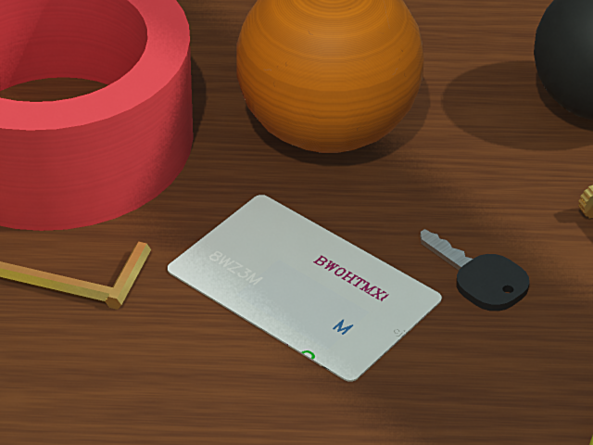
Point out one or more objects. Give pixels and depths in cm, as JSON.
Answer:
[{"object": "key", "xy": [482, 275], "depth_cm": 63.4}]

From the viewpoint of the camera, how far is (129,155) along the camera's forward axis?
644 millimetres

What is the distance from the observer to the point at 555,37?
67.6 centimetres

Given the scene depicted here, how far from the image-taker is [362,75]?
25.39 inches

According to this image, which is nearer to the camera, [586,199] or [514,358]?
[514,358]

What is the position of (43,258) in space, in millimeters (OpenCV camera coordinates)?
(-92, 13, 643)

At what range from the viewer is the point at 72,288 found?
62.5 centimetres

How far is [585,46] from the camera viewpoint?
26.29 inches

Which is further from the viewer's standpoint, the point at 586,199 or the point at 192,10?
the point at 192,10

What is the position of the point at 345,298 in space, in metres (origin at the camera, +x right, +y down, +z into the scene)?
(0.017, 0.027, 0.628)

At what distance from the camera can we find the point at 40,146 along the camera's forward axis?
0.626 metres

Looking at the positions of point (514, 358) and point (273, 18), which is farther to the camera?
point (273, 18)

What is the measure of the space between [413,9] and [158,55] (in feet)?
0.488

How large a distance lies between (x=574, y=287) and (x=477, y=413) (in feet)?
0.235

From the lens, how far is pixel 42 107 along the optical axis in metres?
0.630

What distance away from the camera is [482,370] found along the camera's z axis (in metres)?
0.605

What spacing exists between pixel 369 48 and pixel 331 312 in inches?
3.88

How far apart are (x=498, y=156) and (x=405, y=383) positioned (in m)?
0.126
